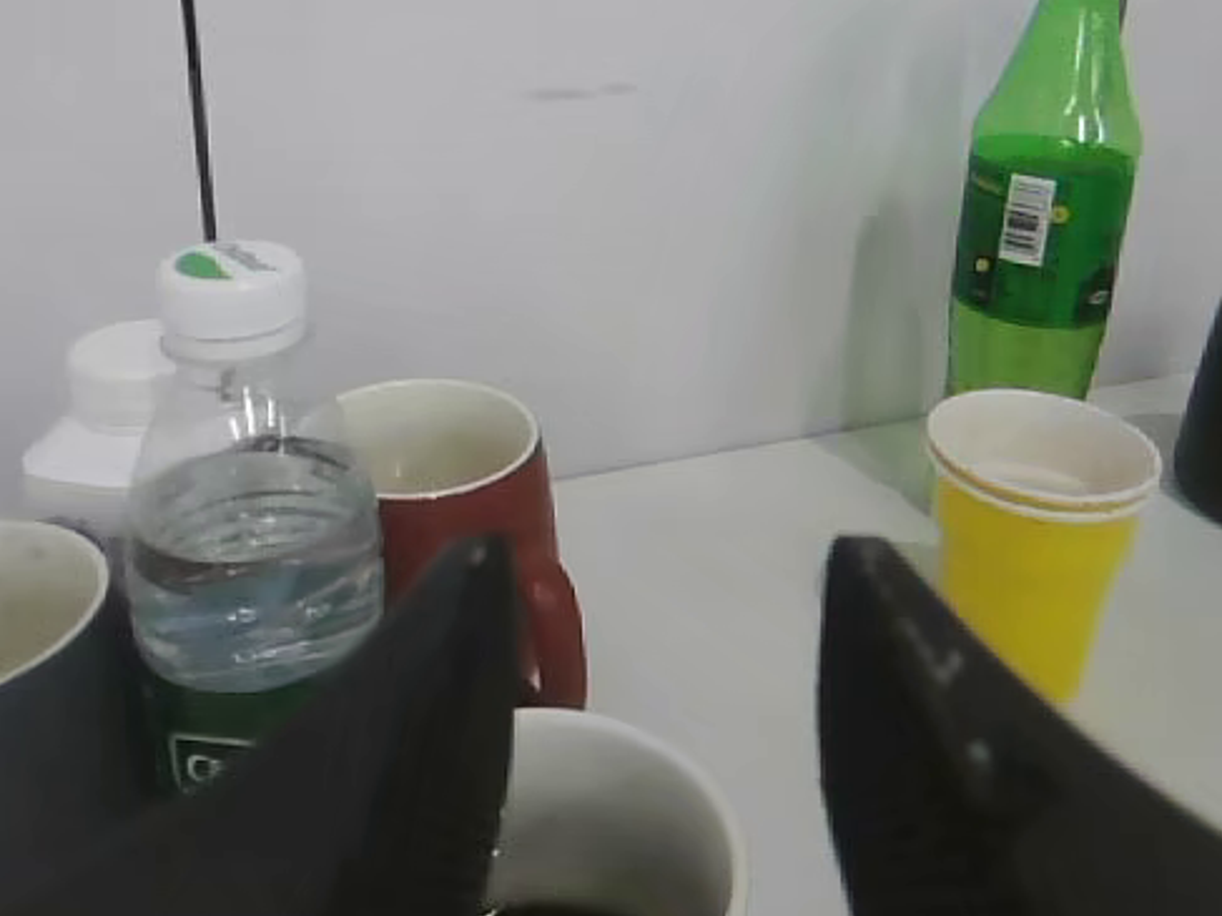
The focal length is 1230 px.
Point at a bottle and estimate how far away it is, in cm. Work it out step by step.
Location: (1052, 166)
Opposite edges: (971, 147), (1132, 172)
Span in pixels = sqrt((1132 - 971)**2 + (172 - 147)**2) = 163 px
Actual span ~ 5.6 cm
Depth = focal length * actual span / span in pixels = 1230 * 5.6 / 163 = 42.3 cm
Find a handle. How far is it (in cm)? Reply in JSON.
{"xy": [545, 585], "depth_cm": 35.0}
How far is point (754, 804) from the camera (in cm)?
35.8
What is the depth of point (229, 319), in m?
0.263
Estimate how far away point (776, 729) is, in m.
0.386
